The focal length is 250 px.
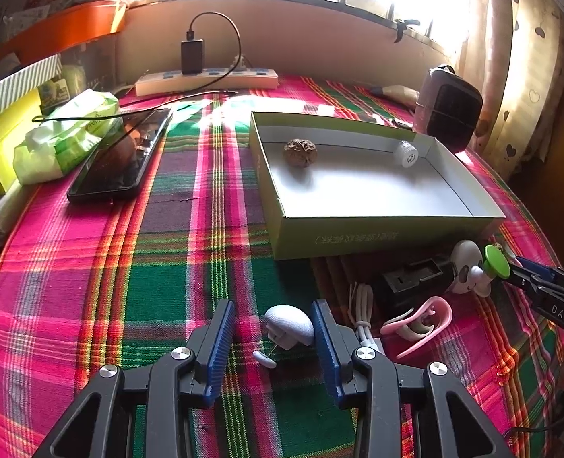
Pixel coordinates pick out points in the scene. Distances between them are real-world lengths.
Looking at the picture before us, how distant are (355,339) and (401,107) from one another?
0.580 m

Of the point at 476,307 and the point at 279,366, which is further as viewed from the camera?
the point at 476,307

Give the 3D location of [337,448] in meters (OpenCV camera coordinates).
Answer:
(0.028, 0.104, 0.081)

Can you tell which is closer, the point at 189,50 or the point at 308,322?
the point at 308,322

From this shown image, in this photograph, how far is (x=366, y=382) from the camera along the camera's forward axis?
66mm

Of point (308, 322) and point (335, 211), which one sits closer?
point (308, 322)

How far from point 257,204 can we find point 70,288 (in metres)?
0.145

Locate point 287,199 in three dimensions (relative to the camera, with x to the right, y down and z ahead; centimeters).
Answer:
(0.4, -2.3, 18.7)

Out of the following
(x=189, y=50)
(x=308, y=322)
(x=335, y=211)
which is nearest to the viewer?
(x=308, y=322)

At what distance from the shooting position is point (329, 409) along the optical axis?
3.77 inches

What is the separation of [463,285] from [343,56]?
0.592m

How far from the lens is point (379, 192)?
0.702 feet

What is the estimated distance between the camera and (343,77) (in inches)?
21.27

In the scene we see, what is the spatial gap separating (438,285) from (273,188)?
11.8 centimetres

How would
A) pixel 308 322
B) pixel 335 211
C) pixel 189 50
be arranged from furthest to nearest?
pixel 189 50 → pixel 335 211 → pixel 308 322

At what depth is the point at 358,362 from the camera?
0.236 feet

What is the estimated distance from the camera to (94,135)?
0.663 feet

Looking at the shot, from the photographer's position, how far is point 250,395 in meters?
0.097

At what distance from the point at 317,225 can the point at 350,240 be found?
0.093ft

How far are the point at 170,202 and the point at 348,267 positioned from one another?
0.135 meters

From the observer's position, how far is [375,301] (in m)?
0.136

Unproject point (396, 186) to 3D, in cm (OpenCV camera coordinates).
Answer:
(11.5, -4.4, 22.8)

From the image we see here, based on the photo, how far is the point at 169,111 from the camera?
0.254m
